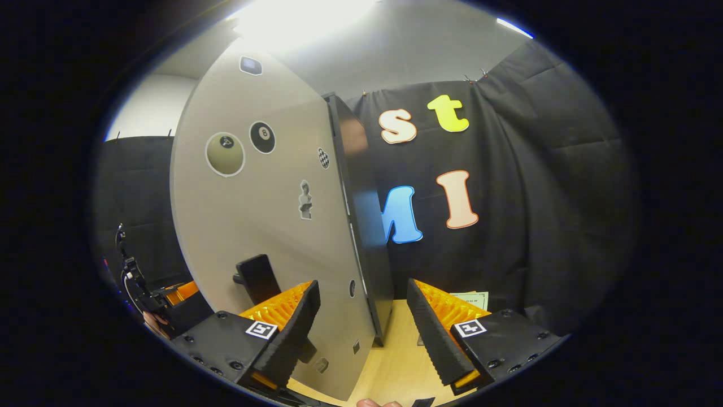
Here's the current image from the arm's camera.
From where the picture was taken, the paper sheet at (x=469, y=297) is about fifty-two centimetres away.
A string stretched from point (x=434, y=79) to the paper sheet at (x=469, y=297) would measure one hundred thirty-five centimetres.
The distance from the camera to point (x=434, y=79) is eighty centimetres.
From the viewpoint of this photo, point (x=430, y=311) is nine centimetres away.
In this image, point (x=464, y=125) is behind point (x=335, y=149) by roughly thirty-five centimetres.
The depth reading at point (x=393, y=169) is eighty-four centimetres.
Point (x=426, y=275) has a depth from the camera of eighty centimetres.
